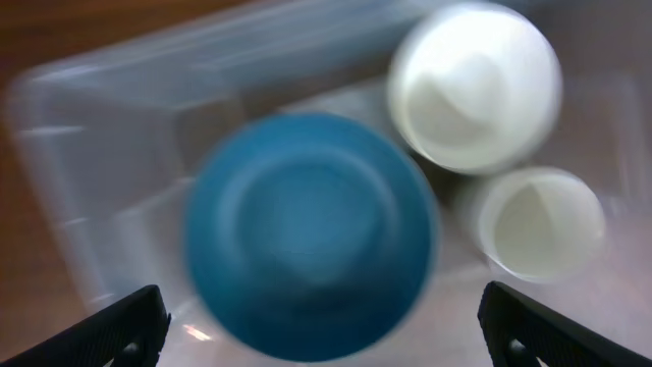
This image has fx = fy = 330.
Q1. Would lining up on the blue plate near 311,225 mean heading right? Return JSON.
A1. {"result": false}

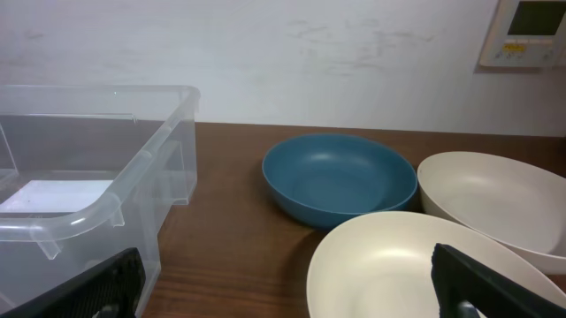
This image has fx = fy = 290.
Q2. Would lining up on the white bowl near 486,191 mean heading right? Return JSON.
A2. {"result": true}

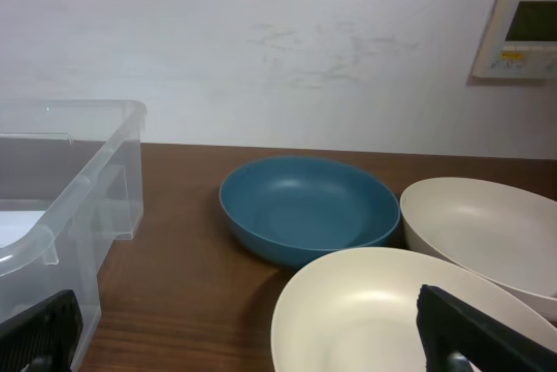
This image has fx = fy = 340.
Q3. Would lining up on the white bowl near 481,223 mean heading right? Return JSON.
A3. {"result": true}

